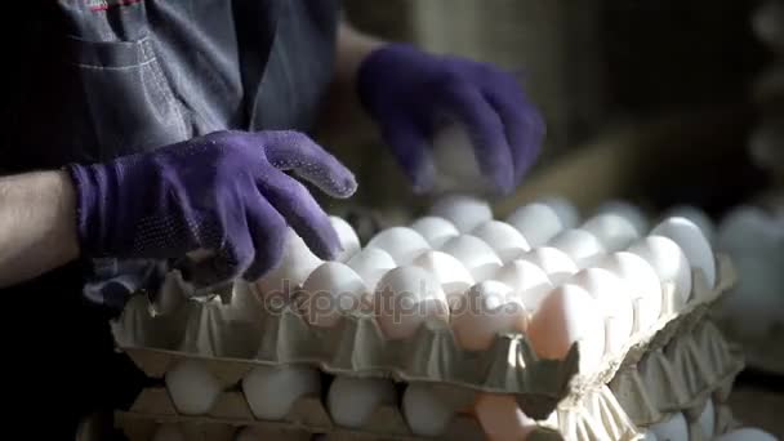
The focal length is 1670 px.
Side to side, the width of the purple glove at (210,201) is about 9.2 cm.
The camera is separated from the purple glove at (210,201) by 104.6 cm.
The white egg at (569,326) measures 4.9 cm across.
